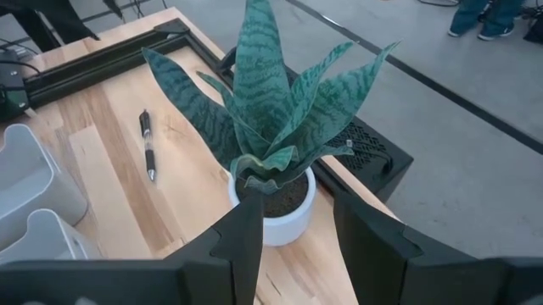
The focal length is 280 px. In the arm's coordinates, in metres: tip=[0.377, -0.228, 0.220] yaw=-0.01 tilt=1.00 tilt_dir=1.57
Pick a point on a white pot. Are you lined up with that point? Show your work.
White pot: pixel (285, 227)
Going straight down, the gripper lands at: (285, 301)
Offset right in the image ≈ -0.001 m
Offset up in the image ≈ 0.061 m
Image right, in the arm's axes = (cos(yaw), sin(yaw)) = (cos(-0.01), sin(-0.01)) = (1.000, -0.010)
Image up, in the arm's axes = (-sin(yaw), cos(yaw)) = (0.010, 1.000)
Move = offset right × image right + offset up × image up = -0.001 × (1.000, -0.010) + 0.061 × (0.010, 1.000) = (0.000, 0.061) m
New position = tip + move = (0.377, -0.228) + (0.000, 0.061) = (0.377, -0.167) m
Distance to move = √(0.000² + 0.061²) = 0.061 m
Lined up (within 0.02 m)? 0.061 ≥ 0.02, so no
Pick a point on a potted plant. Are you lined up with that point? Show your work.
Potted plant: pixel (266, 134)
Going straight down, the gripper lands at: (285, 301)
Offset right in the image ≈ -0.017 m
Offset up in the image ≈ 0.106 m
Image right, in the arm's axes = (cos(yaw), sin(yaw)) = (cos(-0.01), sin(-0.01)) = (1.000, -0.010)
Image up, in the arm's axes = (-sin(yaw), cos(yaw)) = (0.010, 1.000)
Move = offset right × image right + offset up × image up = -0.017 × (1.000, -0.010) + 0.106 × (0.010, 1.000) = (-0.016, 0.106) m
New position = tip + move = (0.377, -0.228) + (-0.016, 0.106) = (0.361, -0.122) m
Distance to move = √((-0.016)² + 0.106²) = 0.107 m
Lined up (within 0.02 m)? 0.107 ≥ 0.02, so no
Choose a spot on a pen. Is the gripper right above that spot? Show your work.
Pen: pixel (144, 117)
Going straight down, the gripper lands at: (285, 301)
Offset right in the image ≈ -0.230 m
Offset up in the image ≈ 0.275 m
Image right, in the arm's axes = (cos(yaw), sin(yaw)) = (cos(-0.01), sin(-0.01)) = (1.000, -0.010)
Image up, in the arm's axes = (-sin(yaw), cos(yaw)) = (0.010, 1.000)
Move = offset right × image right + offset up × image up = -0.230 × (1.000, -0.010) + 0.275 × (0.010, 1.000) = (-0.227, 0.277) m
New position = tip + move = (0.377, -0.228) + (-0.227, 0.277) = (0.150, 0.049) m
Distance to move = √((-0.227)² + 0.277²) = 0.358 m
Lined up (within 0.02 m)? 0.358 ≥ 0.02, so no
